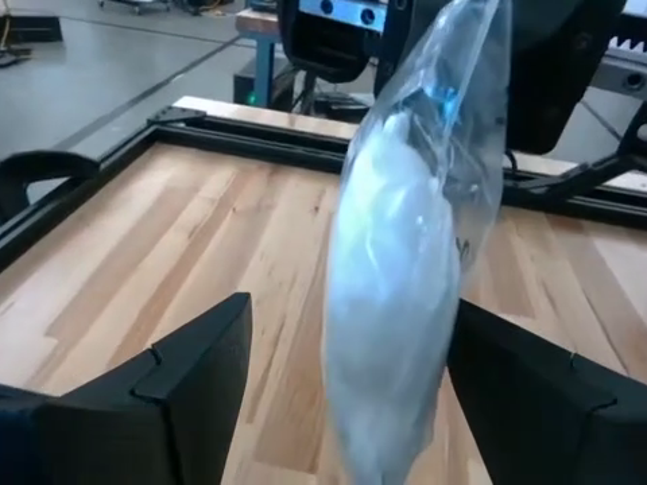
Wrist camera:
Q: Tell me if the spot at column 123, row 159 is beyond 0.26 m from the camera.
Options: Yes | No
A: Yes
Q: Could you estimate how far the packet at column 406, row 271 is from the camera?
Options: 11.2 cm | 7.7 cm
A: 7.7 cm
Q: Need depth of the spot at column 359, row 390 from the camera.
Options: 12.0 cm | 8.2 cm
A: 8.2 cm
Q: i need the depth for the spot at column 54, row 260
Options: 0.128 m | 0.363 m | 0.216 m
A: 0.363 m
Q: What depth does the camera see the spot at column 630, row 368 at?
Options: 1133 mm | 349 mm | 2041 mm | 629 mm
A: 349 mm
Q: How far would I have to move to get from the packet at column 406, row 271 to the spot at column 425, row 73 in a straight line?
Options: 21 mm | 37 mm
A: 37 mm
